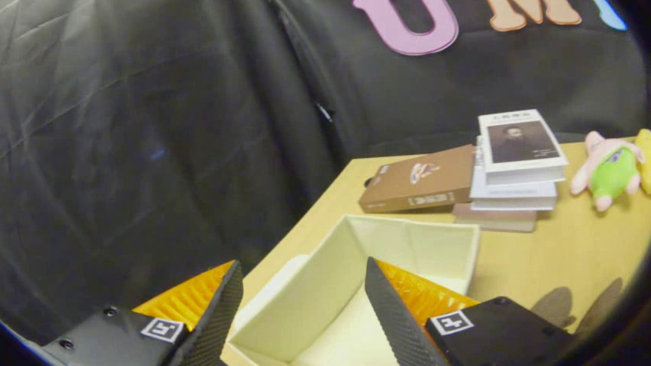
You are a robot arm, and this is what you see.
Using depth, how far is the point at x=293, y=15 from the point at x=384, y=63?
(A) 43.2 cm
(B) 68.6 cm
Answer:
A
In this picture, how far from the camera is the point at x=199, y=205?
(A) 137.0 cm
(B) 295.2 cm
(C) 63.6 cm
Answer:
C
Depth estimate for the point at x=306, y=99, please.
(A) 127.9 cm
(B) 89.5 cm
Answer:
B
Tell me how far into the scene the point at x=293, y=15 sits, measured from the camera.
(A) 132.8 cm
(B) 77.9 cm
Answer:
B
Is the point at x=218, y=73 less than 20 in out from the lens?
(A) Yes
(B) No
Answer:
B
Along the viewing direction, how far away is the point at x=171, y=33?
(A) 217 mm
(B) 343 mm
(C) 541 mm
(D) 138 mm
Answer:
C
